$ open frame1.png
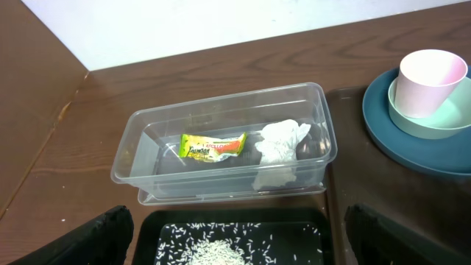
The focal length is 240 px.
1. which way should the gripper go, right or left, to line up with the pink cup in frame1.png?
right
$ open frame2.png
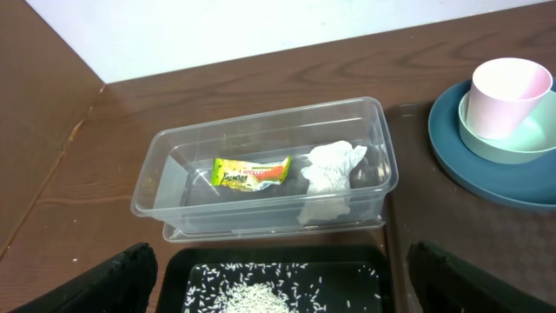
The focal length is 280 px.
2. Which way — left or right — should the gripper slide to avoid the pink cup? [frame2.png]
left
